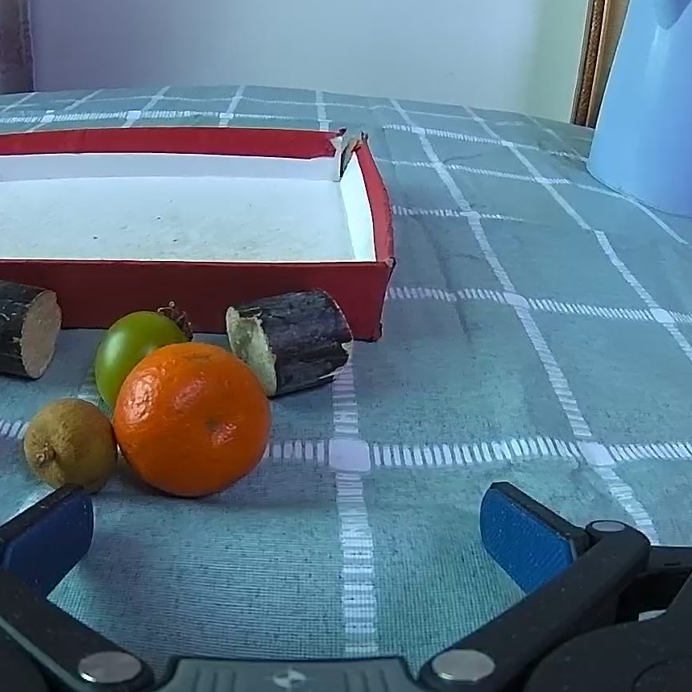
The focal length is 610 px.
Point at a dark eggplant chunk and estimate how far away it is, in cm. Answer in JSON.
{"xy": [291, 341], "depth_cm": 20.0}
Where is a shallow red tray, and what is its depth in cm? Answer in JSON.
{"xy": [69, 285], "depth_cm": 22.6}
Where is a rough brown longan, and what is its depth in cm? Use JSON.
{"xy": [69, 442], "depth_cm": 15.8}
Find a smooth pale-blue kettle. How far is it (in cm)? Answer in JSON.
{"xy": [673, 84], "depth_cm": 39.8}
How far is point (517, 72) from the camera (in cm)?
100.1
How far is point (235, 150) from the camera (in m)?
0.385
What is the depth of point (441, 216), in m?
0.365
